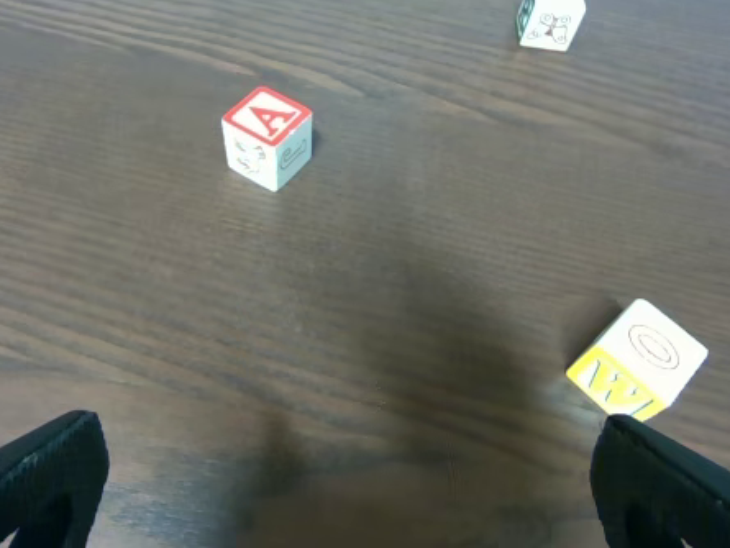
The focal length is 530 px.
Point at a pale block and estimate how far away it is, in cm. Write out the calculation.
Pixel: (550, 15)
Opposite edges: (519, 10), (581, 19)
Span in pixels = √((581 − 519)² + (19 − 10)²) = 63 px
Physical span ≈ 3.6 cm
Depth = focal length × physical span ÷ span in pixels = 530 × 3.6 ÷ 63 = 30.3 cm
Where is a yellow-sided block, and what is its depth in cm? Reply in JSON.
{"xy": [606, 381], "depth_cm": 19.3}
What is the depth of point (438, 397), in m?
0.202
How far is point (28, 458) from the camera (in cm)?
7.4
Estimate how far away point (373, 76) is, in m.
0.303
